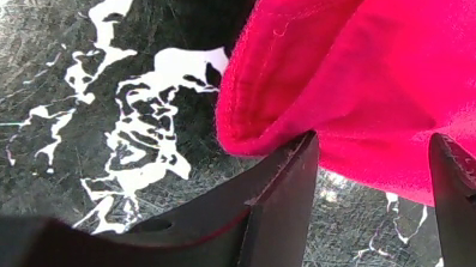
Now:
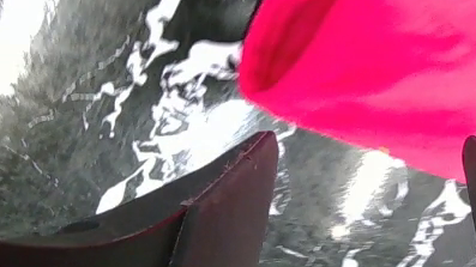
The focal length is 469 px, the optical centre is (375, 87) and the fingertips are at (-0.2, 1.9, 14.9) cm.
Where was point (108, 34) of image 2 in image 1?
[33, 40]
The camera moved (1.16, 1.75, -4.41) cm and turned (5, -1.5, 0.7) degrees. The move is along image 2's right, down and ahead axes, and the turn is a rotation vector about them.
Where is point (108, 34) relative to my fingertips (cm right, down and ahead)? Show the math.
Same point in image 1: (33, 40)
Lens distortion: small
Without the rotation = (33, 40) rotated by (-5, 1.5, -0.7) degrees = (53, 86)
Shift in x = 53 - 108 = -55 px
Pixels from centre = 53 - 375 = -322 px
Depth = (focal length · move right - pixels from centre · move ahead) / shift = (469 · 1.16 - (-322) · (-4.41)) / (-55) = (544.04 - 1420.02) / (-55) = -875.98 / (-55) = 15.9 cm
Right of the camera = (x - centre x) · depth / focal length = (108 - 375) · 15.9 / 469 = -9.1 cm
Down from the camera = (y - centre y) · depth / focal length = (34 - 87) · 15.9 / 469 = -1.8 cm
Offset = (right, down, depth) - fingertips = (-9.1, -1.8, 15.9) - (-0.2, 1.9, 14.9) = (-8.9, -3.7, 1.0) cm
If I closed now, would that point be between the fingertips? no
